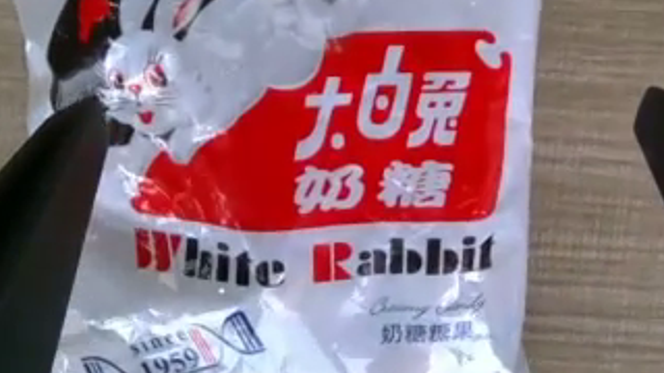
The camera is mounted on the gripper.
[request] Tell me the distance from the viewpoint to point (x=123, y=345). Use meters.
[reply] 0.173
[request] hey which is further back, point (x=413, y=193) or point (x=52, y=152)
[reply] point (x=413, y=193)
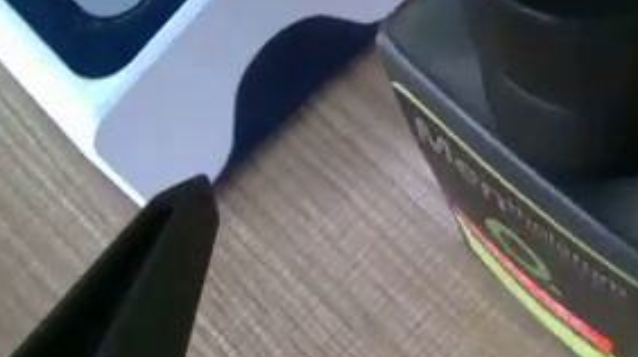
[request] Tell me the distance from the viewpoint to point (x=41, y=32). Use meters.
[reply] 0.190
[request] hey which is further back, point (x=625, y=312) or point (x=73, y=184)
[reply] point (x=73, y=184)
